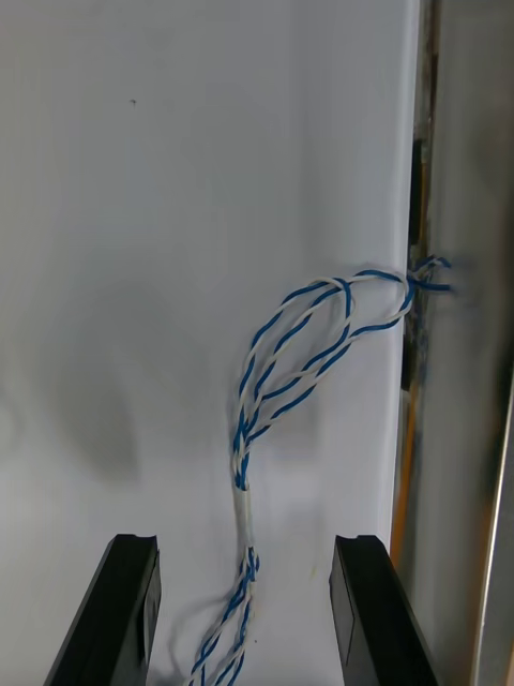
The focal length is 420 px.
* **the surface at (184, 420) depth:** 11.5 cm
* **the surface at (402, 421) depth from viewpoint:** 12.1 cm
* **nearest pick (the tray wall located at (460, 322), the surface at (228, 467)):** the tray wall located at (460, 322)
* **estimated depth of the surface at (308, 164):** 9.7 cm
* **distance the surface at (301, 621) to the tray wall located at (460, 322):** 11.5 cm
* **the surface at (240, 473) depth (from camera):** 12.3 cm
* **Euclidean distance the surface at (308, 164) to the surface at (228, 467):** 8.3 cm
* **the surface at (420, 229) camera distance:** 10.2 cm
